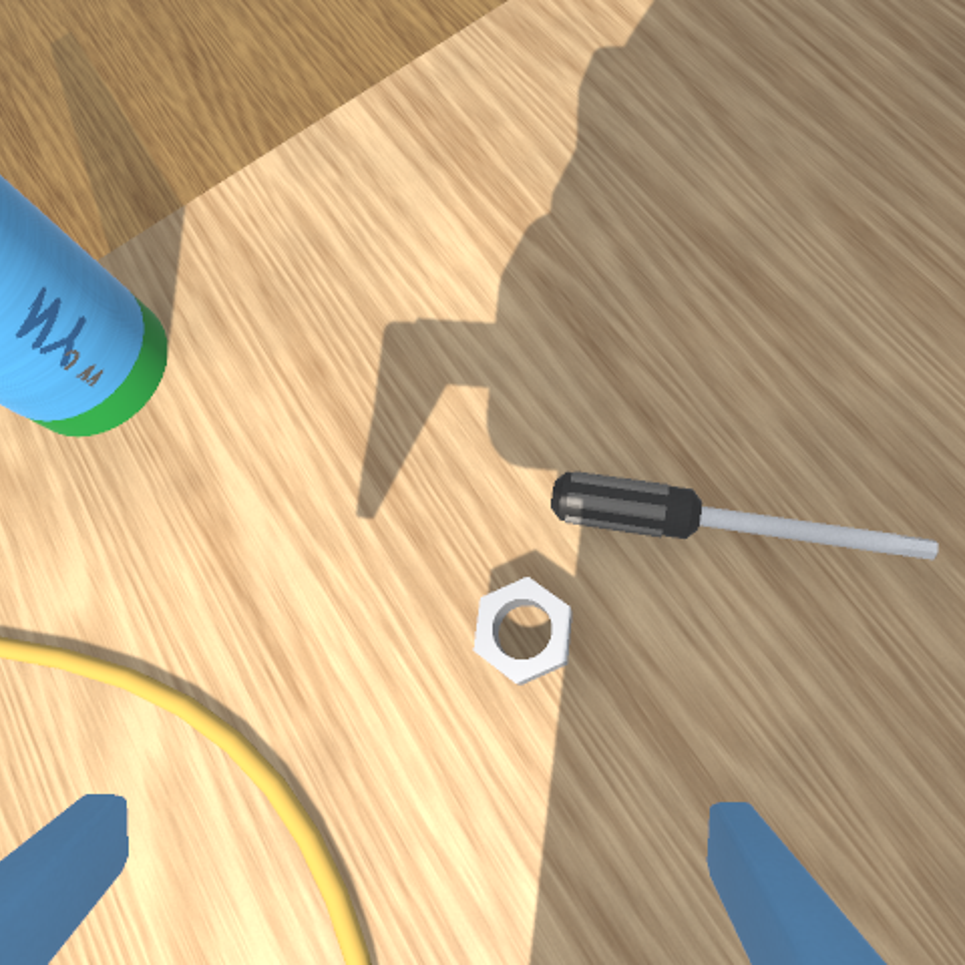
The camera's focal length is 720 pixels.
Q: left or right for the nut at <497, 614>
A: Right, that's it.
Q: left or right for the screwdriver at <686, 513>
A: Right, that's it.
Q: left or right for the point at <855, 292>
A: Right, that's it.
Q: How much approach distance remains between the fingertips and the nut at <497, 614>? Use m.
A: Around 0.094 meters to go.
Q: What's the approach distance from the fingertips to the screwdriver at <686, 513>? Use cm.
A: Estimated 9.5 centimeters.
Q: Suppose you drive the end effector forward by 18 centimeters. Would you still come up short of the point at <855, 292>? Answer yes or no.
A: no
